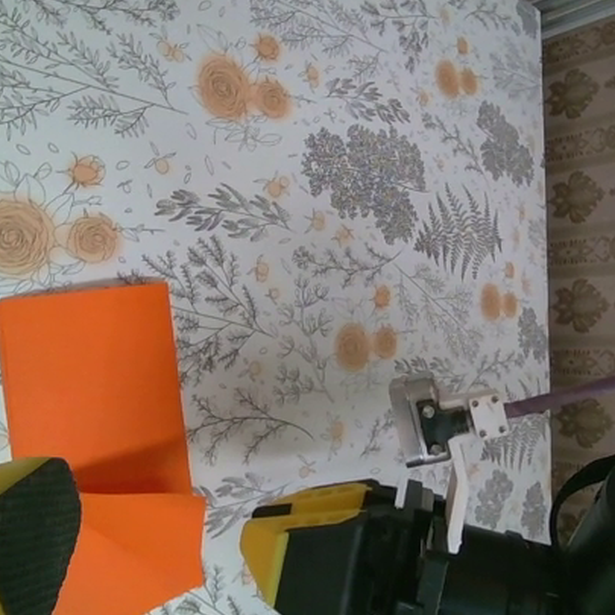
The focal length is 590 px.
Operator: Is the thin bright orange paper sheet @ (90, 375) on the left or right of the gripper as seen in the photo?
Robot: left
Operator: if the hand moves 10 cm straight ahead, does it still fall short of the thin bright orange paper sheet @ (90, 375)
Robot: yes
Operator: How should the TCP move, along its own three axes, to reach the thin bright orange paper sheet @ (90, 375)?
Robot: left: 15.0 cm, down: 12.9 cm, forward: 19.9 cm
